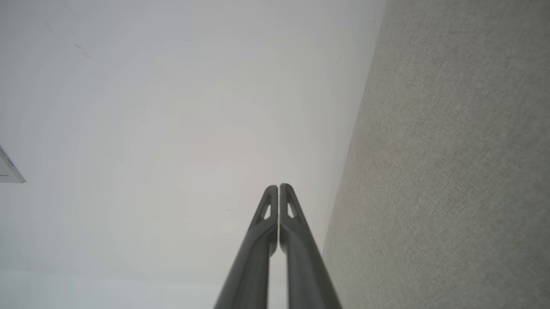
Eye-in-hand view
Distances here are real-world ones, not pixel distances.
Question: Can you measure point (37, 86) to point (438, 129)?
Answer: 837 millimetres.

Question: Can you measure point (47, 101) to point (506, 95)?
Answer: 850 millimetres.

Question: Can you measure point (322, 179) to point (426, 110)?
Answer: 534 millimetres.

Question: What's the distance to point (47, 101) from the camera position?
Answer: 534 millimetres.

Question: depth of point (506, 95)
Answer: 126 millimetres.

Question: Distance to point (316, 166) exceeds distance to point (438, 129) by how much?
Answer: 508 millimetres.

